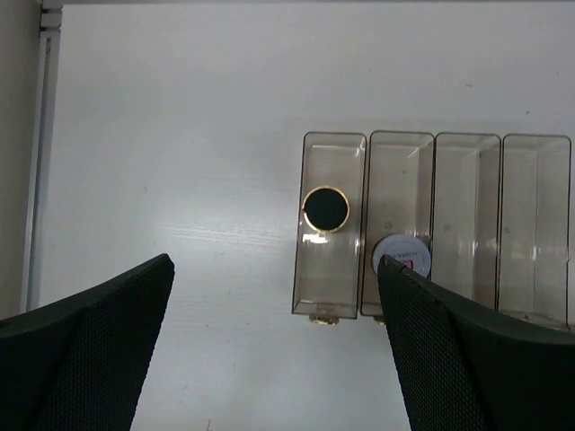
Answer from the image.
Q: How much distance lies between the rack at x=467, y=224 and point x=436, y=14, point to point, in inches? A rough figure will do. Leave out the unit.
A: 12
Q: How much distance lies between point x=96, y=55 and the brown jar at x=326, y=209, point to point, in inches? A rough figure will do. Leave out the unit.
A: 18
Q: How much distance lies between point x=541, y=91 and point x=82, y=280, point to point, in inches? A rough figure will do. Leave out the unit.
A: 28
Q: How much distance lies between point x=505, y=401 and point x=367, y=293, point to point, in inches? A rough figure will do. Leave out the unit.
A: 17
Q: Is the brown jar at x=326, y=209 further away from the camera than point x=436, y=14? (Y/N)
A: N
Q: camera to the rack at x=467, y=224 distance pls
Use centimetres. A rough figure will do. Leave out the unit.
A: 48
